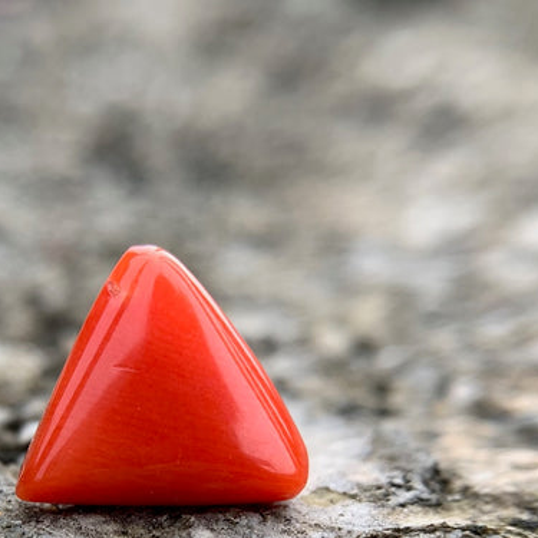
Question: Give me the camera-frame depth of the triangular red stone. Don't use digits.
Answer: Six centimetres

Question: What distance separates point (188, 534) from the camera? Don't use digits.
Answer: Six centimetres

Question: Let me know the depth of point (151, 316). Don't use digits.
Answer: Six centimetres

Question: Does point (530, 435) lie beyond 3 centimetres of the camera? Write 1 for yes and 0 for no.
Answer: 1

